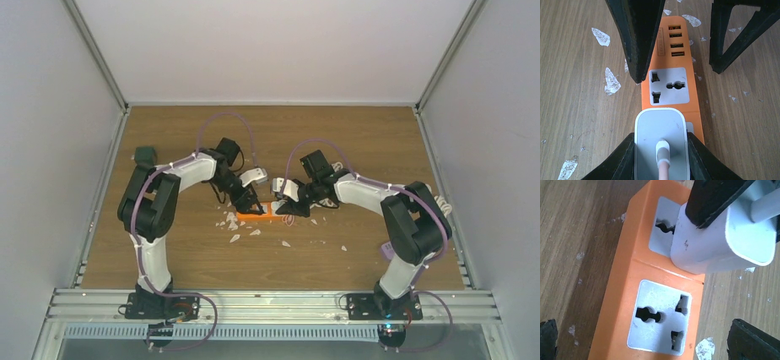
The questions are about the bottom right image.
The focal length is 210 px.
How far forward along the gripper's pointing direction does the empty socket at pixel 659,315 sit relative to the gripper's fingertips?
Approx. 1.5 cm.
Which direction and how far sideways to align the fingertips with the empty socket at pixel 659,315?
Right: 0.9 cm.
